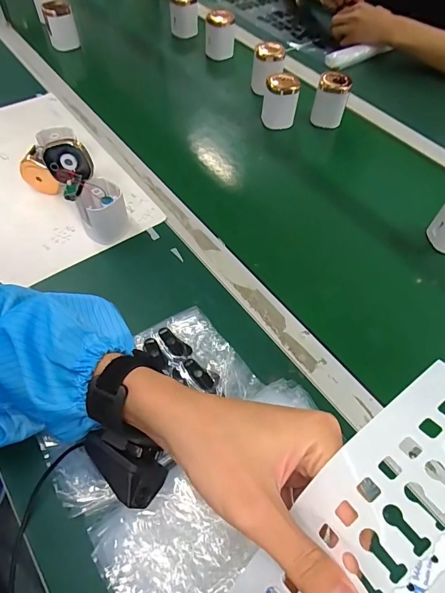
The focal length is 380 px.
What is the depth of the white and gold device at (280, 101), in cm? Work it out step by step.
Edges: (285, 72), (274, 130)
Actual span ~ 10.4 cm
Apparent span = sqrt((285 - 274)**2 + (130 - 72)**2) = 59 px
Distance from the camera = focal length * actual span / apparent span = 380 * 10.4 / 59 = 67.0 cm
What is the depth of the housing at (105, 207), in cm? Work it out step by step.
Edges: (102, 177), (102, 244)
Actual span ~ 8.8 cm
Apparent span = 244 - 177 = 67 px
Distance from the camera = focal length * actual span / apparent span = 380 * 8.8 / 67 = 49.9 cm
